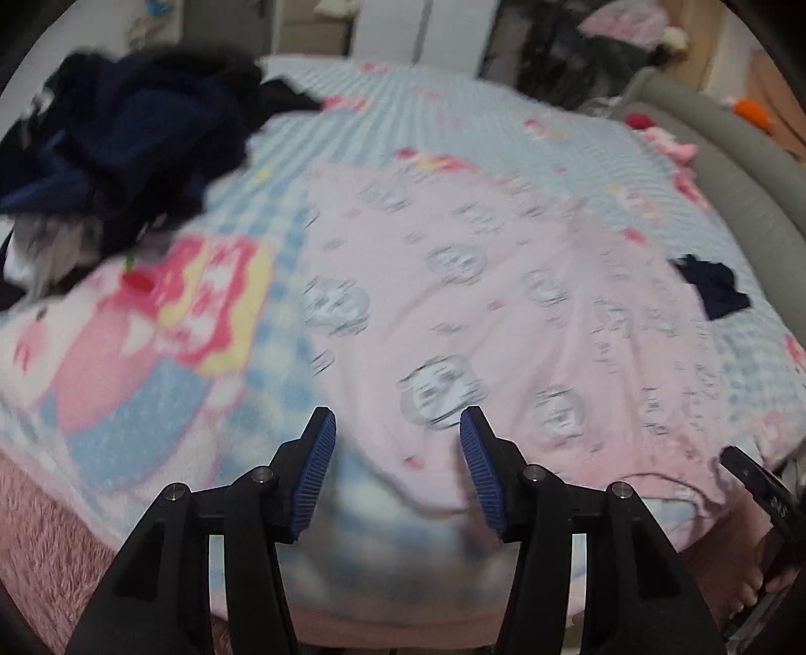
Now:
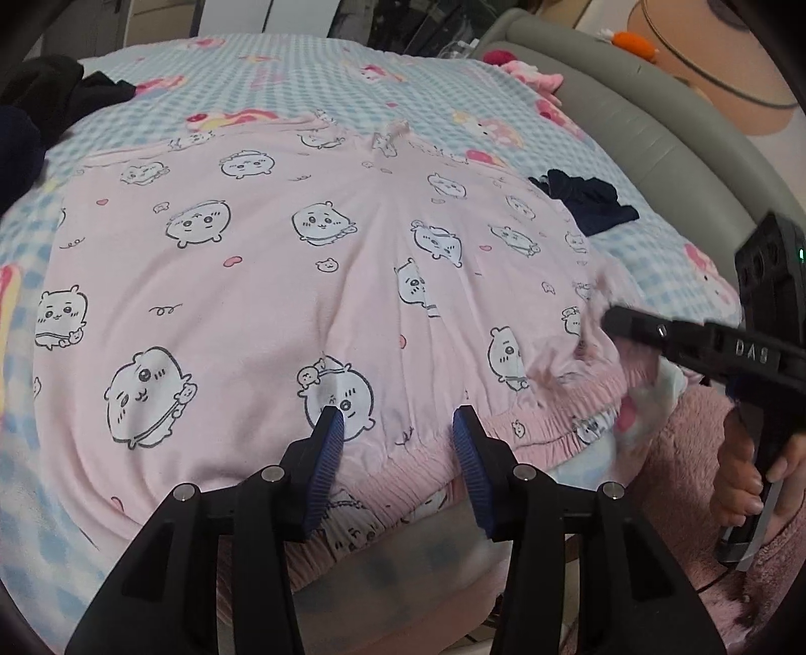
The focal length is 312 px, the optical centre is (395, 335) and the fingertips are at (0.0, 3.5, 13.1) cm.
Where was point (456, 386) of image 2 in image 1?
[622, 423]
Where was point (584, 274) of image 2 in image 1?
[704, 358]
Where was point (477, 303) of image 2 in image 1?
[636, 368]
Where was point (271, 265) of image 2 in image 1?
[518, 314]
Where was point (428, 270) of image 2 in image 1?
[609, 337]
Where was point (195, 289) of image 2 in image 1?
[466, 318]
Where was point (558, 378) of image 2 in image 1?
[678, 432]
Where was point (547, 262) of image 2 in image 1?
[680, 344]
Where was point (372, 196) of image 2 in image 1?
[572, 268]
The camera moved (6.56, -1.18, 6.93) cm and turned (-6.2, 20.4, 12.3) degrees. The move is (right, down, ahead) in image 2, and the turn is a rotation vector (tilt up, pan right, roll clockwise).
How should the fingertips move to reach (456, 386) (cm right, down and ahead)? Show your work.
Same point in image 1: (622, 423)
Lens distortion: too large to triangulate
Depth ~ 14.9 cm
Right of the camera = (x - centre x) * depth / focal length = (456 - 395) * 14.9 / 312 = 2.9 cm
Down from the camera = (y - centre y) * depth / focal length = (386 - 335) * 14.9 / 312 = 2.4 cm
From the fingertips = (right, down, depth) - fingertips = (2.9, 2.4, 14.9) - (0.0, 3.5, 13.1) = (2.9, -1.1, 1.8) cm
Between the fingers? no
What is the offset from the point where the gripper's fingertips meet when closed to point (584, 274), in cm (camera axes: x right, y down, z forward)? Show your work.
Same point in image 1: (704, 358)
Lens distortion: too large to triangulate
Depth ~ 26.6 cm
Right of the camera ~ 18.9 cm
Down from the camera ~ -6.1 cm
From the fingertips = (right, down, depth) - fingertips = (18.9, -6.1, 26.6) - (0.0, 3.5, 13.1) = (18.9, -9.6, 13.5) cm
Between the fingers? no
